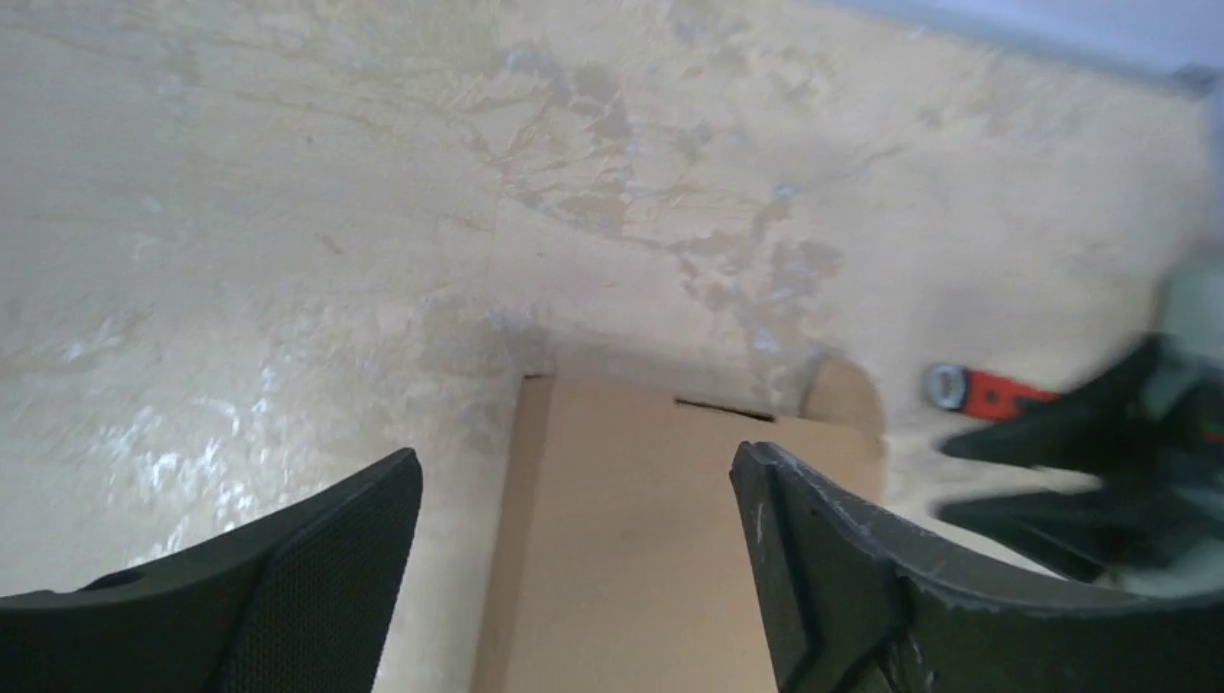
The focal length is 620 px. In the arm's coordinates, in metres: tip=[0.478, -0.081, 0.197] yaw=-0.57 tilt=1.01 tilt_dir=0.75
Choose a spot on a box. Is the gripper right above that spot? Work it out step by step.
Box: at (622, 612)
Where the gripper would land: (468, 439)
Offset right in the picture: about 0.061 m
Offset up in the picture: about -0.077 m
Picture right, in the arm's axes = (cos(yaw), sin(yaw)) = (cos(-0.57), sin(-0.57)) = (0.842, -0.540)
Picture up, in the arm's axes = (-sin(yaw), cos(yaw)) = (0.540, 0.842)
Move = offset right * picture right + offset up * picture up = 0.061 * (0.842, -0.540) + (-0.077) * (0.540, 0.842) = (0.010, -0.098) m
New position = tip + move = (0.478, -0.081) + (0.010, -0.098) = (0.488, -0.179) m
Distance to move = sqrt(0.010^2 + (-0.098)^2) = 0.099 m
Lined up (within 0.02 m)? 0.099 >= 0.02, so no
